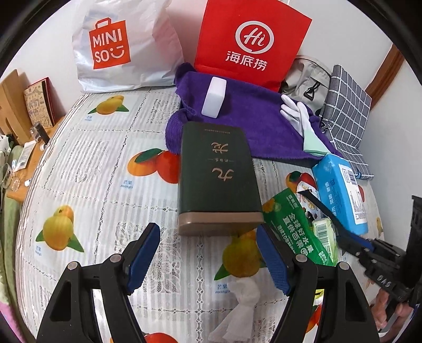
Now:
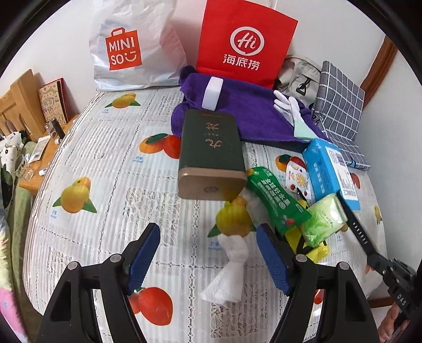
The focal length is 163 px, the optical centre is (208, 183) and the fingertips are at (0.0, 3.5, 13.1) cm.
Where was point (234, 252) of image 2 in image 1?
[245, 297]
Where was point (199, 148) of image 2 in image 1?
[204, 181]
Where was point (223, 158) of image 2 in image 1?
[235, 195]
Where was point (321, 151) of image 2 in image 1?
[334, 170]
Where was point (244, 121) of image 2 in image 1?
[250, 132]
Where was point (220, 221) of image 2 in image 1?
[227, 260]
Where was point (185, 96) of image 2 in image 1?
[182, 101]
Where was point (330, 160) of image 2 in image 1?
[343, 181]
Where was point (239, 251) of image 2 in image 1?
[250, 296]
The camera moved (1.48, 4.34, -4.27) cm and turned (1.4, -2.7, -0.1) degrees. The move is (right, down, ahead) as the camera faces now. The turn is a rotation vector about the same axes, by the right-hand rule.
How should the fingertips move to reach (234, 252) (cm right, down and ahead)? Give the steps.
Same point in image 1: (245, 297)
Lens distortion: too large to triangulate
Depth ≈ 19.3 cm
Right of the camera ≈ 3.4 cm
Down from the camera ≈ 8.8 cm
From the fingertips = (right, down, depth) − fingertips = (3.4, 8.8, 19.3) − (0.0, 3.5, 13.1) = (3.4, 5.3, 6.2) cm
Between the fingers? no
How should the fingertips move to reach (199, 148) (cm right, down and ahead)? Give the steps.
Same point in image 1: (204, 181)
Lens distortion: small
Without the rotation = (204, 181) rotated by (-1.4, 2.7, 0.1) degrees = (212, 185)
Shift in y = 185 − 148 = 37 px
Pixels from centre = 185 − 183 = 2 px
Depth = (focal length × move down − pixels from centre × move ahead) / shift = (163 × 4.34 − 2 × (-4.27)) / 37 = (707.42 − (-8.54)) / 37 = 715.96 / 37 = 19.4 cm
Right of the camera = (x − centre x) × depth / focal length = (199 − 208) × 19.4 / 163 = -1.1 cm
Down from the camera = (y − centre y) × depth / focal length = (148 − 183) × 19.4 / 163 = -4.2 cm
From the fingertips = (right, down, depth) − fingertips = (-1.1, -4.2, 19.4) − (0.0, 3.5, 13.1) = (-1.1, -7.7, 6.3) cm
Between the fingers? no
